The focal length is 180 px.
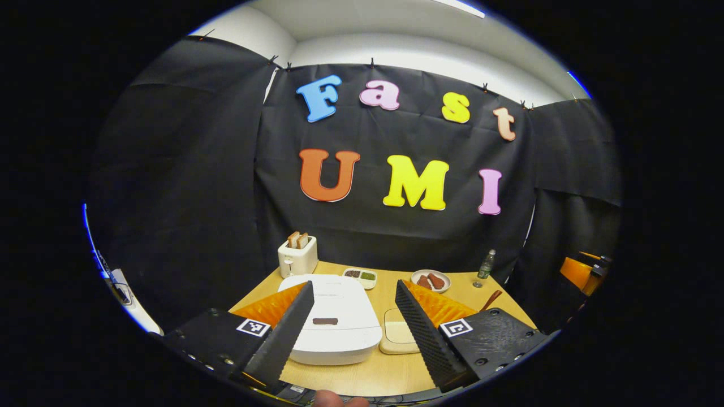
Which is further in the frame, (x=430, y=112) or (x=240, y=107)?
(x=430, y=112)

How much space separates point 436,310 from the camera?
9.0 centimetres

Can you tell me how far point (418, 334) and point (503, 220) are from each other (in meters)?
1.129

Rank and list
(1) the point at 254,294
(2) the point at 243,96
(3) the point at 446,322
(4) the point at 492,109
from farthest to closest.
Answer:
(4) the point at 492,109, (2) the point at 243,96, (1) the point at 254,294, (3) the point at 446,322

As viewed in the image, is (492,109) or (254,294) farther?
(492,109)

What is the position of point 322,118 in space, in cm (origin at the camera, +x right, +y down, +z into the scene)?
(-21.8, -54.8, 88.5)

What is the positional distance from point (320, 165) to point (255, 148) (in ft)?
1.360

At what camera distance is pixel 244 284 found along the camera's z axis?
2.773 ft

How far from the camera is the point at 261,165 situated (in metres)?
0.910

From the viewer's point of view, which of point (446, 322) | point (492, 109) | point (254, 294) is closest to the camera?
point (446, 322)

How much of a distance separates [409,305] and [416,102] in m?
1.092

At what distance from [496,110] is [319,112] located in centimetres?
112.1

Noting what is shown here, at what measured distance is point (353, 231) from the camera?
97.5 cm

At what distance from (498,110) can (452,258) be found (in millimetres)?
1132

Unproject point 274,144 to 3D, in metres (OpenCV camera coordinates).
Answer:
(-0.495, -0.397, 0.894)

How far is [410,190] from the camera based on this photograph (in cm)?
94.2

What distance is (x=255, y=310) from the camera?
0.081 m

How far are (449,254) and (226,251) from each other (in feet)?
4.116

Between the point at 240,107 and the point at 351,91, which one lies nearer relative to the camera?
the point at 240,107

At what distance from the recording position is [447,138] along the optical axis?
0.870 metres

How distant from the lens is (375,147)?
912 mm

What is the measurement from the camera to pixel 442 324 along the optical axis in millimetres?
67

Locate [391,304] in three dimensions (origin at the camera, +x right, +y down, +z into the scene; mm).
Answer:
(116, 430, 586)
